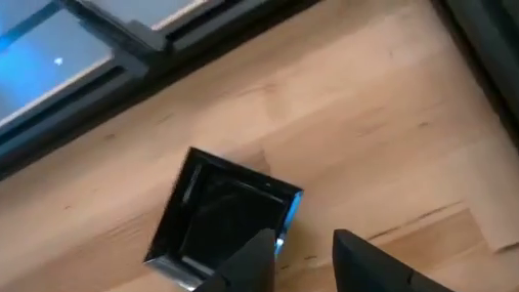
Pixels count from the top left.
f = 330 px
Quick one: fingertip distance to the square plate at 224,219?
(A) 24.4 centimetres
(B) 6.9 centimetres
(C) 12.9 centimetres
=> (B) 6.9 centimetres
